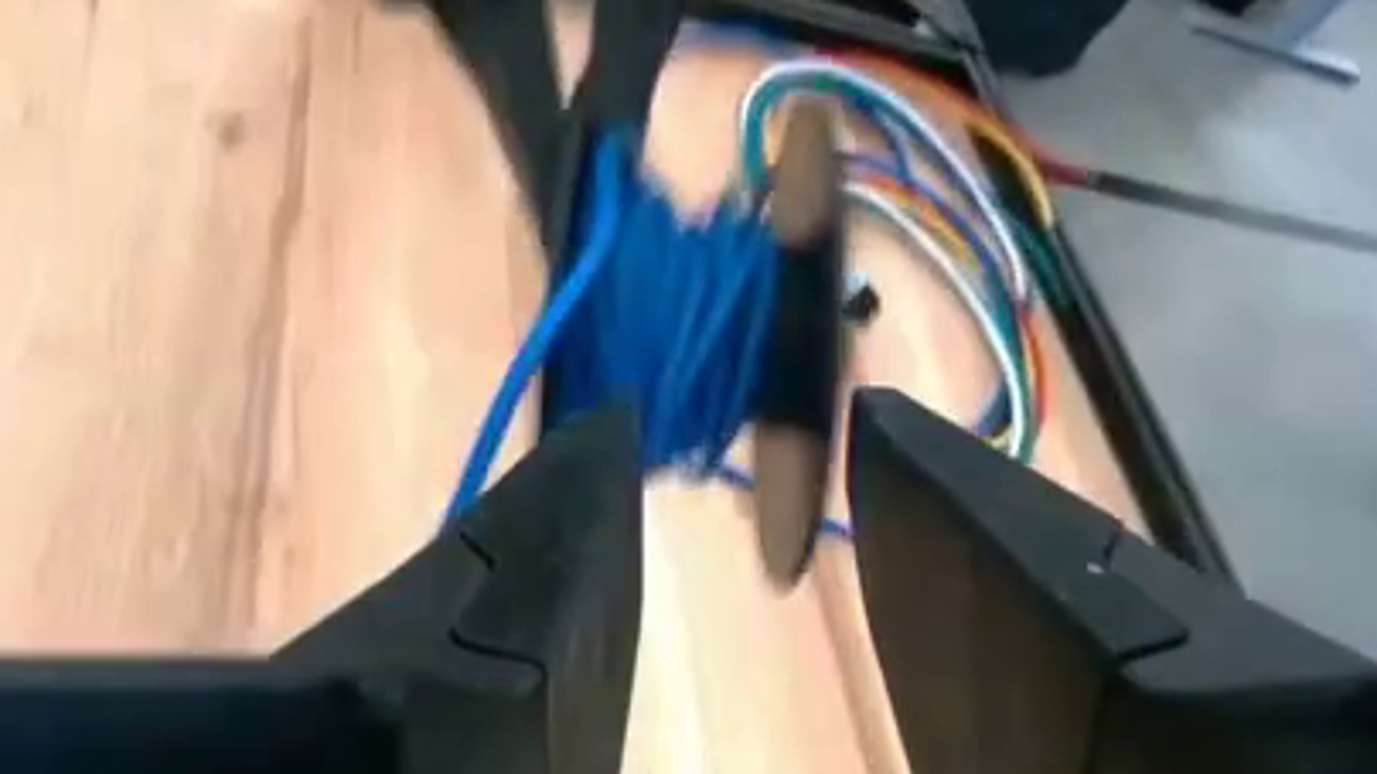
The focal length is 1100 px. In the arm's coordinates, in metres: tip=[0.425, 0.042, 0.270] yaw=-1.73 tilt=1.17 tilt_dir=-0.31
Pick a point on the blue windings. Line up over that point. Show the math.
Blue windings: at (669, 311)
Going straight down, the gripper lands: below the picture
Offset right in the picture ≈ 0.002 m
Offset up in the picture ≈ 0.039 m
Picture right, in the arm's axes = (cos(yaw), sin(yaw)) = (cos(-1.73), sin(-1.73)) = (-0.159, -0.987)
Picture up, in the arm's axes = (-sin(yaw), cos(yaw)) = (0.987, -0.159)
Move = offset right × picture right + offset up × picture up = 0.002 × (-0.159, -0.987) + 0.039 × (0.987, -0.159) = (0.038, -0.008) m
Target = tip + move = (0.425, 0.042) + (0.038, -0.008) = (0.463, 0.034) m
Distance to move = √(0.038² + (-0.008)²) = 0.039 m
Lined up before the move (within 0.02 m)? 0.039 ≥ 0.02, so no
